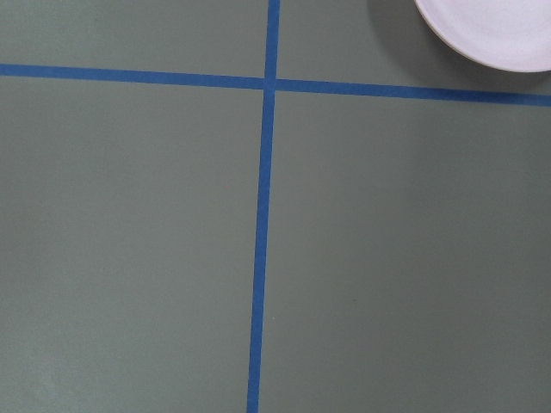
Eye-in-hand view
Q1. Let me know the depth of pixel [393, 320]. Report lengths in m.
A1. Somewhere near 0.353m.

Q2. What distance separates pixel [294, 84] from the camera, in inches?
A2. It's 13.7in away.

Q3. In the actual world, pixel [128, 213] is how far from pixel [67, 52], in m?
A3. Roughly 0.150m in a straight line.

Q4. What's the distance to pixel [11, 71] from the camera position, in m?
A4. Approximately 0.345m.

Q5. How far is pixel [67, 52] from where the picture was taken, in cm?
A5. 34.5cm, roughly.

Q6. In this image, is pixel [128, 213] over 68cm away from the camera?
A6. Nope

